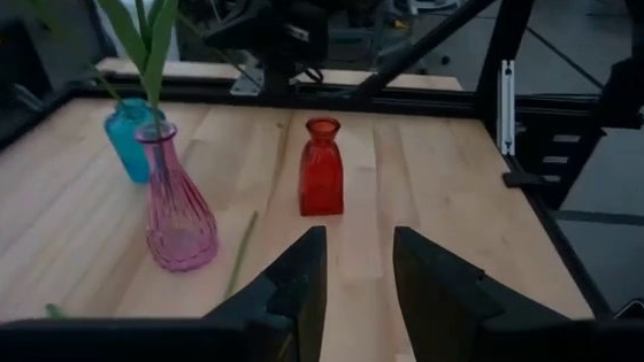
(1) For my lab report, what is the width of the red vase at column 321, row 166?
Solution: 47 millimetres
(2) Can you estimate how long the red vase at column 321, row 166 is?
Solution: 114 millimetres
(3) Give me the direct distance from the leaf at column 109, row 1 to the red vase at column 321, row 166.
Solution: 250 millimetres
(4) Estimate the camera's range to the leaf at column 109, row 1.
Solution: 209 millimetres
